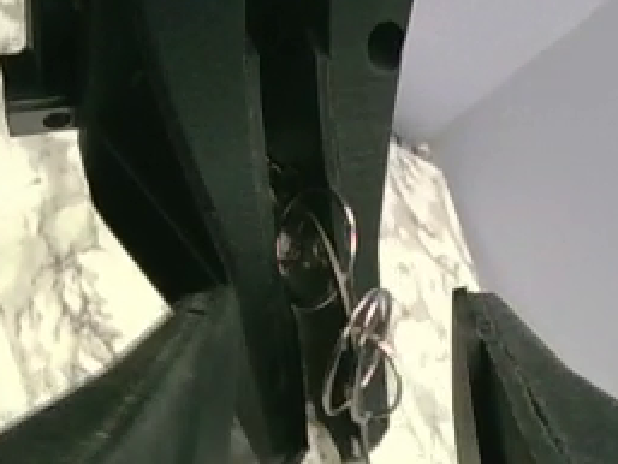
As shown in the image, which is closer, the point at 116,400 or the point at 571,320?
the point at 116,400

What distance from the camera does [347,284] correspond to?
18.0 cm

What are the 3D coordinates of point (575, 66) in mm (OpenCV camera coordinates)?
(301, -187, 1038)

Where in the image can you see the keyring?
(366, 342)

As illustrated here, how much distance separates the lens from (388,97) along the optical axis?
177mm

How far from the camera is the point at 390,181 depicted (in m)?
1.01

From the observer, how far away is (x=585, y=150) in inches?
39.08

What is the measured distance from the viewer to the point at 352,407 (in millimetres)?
183

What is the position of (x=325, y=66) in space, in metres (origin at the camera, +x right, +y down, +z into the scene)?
(0.003, -0.030, 0.170)

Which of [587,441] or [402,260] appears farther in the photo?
[402,260]

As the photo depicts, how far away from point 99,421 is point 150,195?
0.327ft

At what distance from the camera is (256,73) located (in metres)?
0.17

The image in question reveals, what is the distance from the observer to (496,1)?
1006mm

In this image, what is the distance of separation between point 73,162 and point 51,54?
484 mm

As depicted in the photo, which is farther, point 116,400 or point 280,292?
point 280,292

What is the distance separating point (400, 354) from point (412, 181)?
0.27 m

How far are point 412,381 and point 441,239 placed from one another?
23.6 centimetres

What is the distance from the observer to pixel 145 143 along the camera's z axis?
18.7cm
